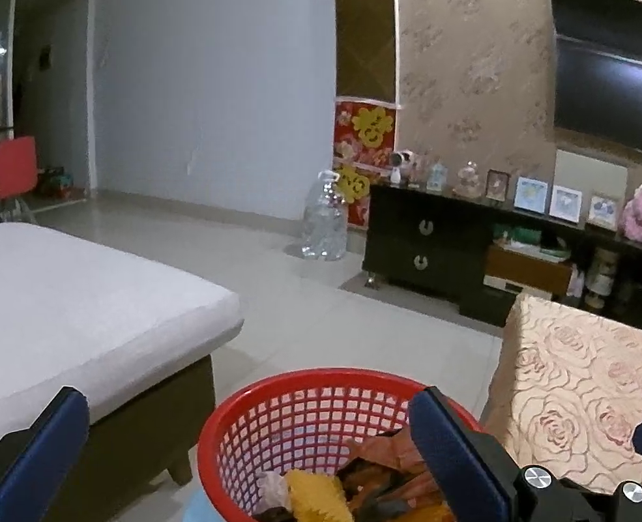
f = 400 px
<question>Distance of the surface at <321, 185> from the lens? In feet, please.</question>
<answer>6.5 feet</answer>
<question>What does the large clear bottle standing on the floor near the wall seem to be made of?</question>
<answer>It seems to be made of clear plastic.</answer>
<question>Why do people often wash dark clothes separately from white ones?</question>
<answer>To stop dye staining the whites</answer>
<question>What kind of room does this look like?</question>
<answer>It looks like a living room in a home, with a tiled floor.</answer>
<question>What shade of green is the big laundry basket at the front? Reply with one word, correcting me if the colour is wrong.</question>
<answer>Red</answer>
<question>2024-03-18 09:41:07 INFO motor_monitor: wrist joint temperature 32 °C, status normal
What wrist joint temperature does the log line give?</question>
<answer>32 °C</answer>
